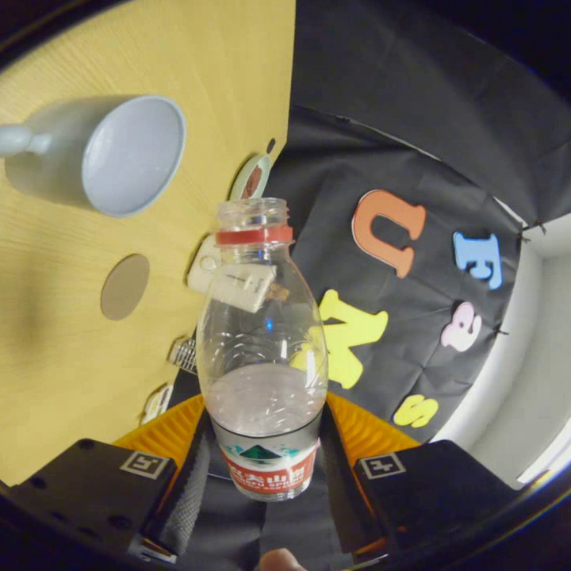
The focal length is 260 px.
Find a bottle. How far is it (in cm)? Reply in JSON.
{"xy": [260, 338], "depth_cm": 10.3}
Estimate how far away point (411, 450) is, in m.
0.068
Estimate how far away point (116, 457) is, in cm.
6.4
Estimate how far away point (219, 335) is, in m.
0.106
